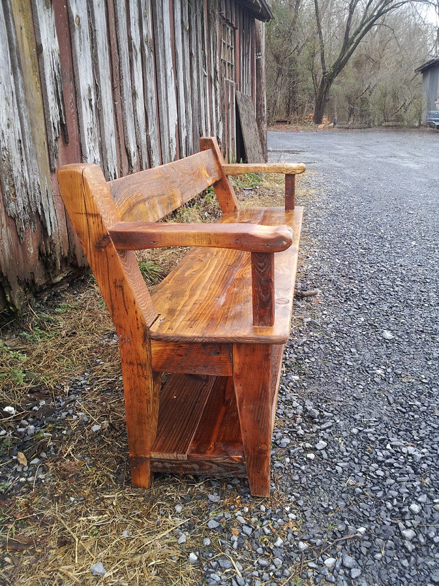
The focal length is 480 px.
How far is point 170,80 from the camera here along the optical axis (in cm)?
447

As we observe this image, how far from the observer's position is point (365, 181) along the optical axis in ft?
26.5

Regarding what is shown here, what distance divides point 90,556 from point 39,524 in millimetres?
231

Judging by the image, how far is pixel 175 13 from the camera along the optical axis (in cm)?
452

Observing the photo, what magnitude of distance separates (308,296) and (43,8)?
244 centimetres

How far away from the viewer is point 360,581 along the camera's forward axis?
1.39 meters

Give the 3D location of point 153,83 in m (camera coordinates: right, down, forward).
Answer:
(-0.57, -1.79, 4.09)

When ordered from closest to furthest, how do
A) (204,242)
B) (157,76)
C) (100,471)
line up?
1. (204,242)
2. (100,471)
3. (157,76)

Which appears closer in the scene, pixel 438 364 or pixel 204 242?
pixel 204 242

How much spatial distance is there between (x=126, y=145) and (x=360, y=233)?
266 cm

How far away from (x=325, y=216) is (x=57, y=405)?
4391 mm

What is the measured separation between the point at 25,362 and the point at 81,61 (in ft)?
6.32

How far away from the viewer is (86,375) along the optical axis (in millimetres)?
2406

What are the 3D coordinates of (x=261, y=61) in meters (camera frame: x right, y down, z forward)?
(0.76, -4.18, 8.61)

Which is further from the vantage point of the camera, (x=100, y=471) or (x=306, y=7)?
(x=306, y=7)

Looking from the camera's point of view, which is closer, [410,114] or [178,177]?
[178,177]

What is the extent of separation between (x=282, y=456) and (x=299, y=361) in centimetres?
78

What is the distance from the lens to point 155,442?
1.79m

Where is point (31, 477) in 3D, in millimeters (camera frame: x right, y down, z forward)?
(-706, 690, 1786)

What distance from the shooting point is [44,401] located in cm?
219

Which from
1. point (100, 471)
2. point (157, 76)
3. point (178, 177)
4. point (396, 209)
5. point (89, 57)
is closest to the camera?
point (100, 471)

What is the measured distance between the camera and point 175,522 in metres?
1.58

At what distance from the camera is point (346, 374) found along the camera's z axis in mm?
2473
